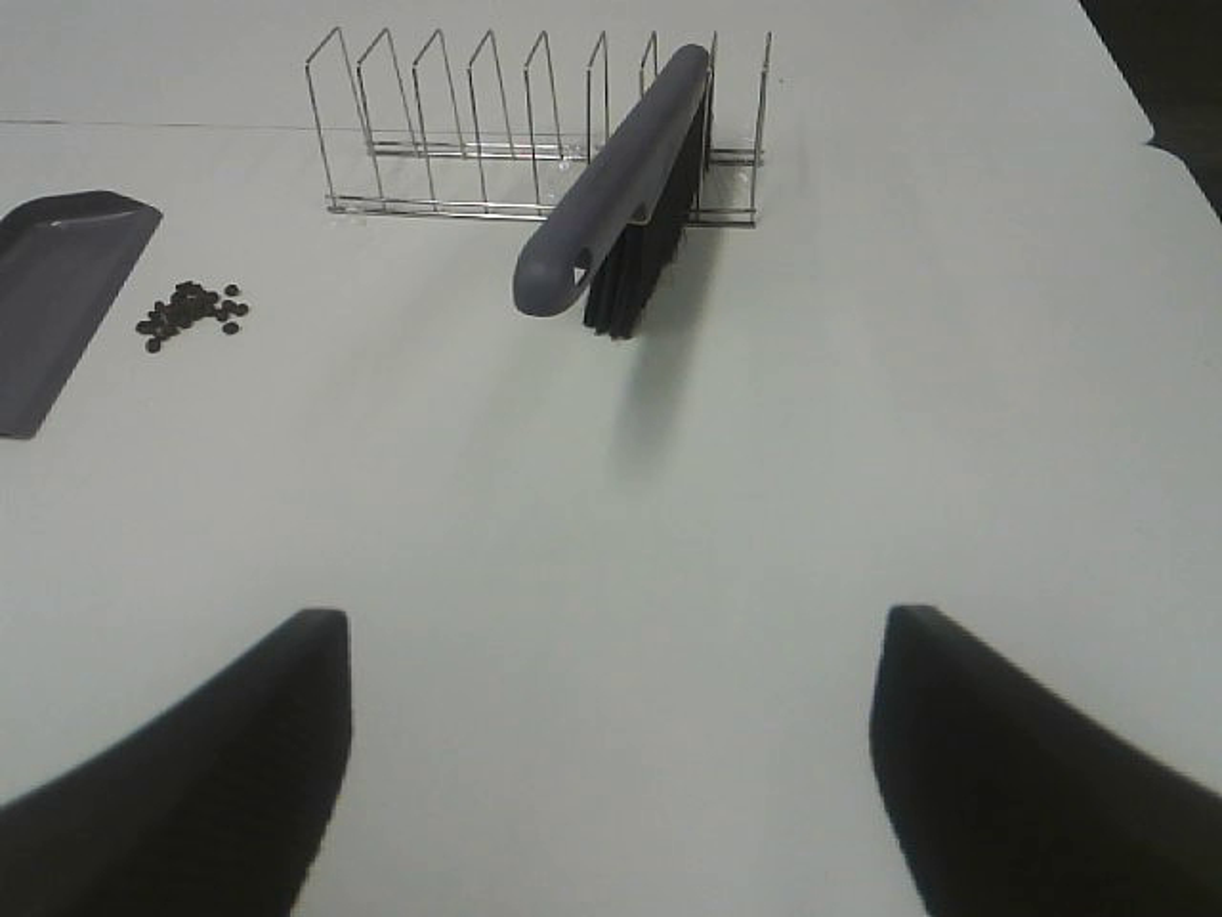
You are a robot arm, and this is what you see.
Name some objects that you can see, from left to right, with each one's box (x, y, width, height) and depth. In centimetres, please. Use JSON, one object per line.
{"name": "dark gray tray", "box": [0, 191, 160, 246], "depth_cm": 64.1}
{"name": "metal wire rack", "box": [306, 27, 465, 200], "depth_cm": 68.9}
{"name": "black brush", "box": [514, 46, 196, 292], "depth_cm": 45.1}

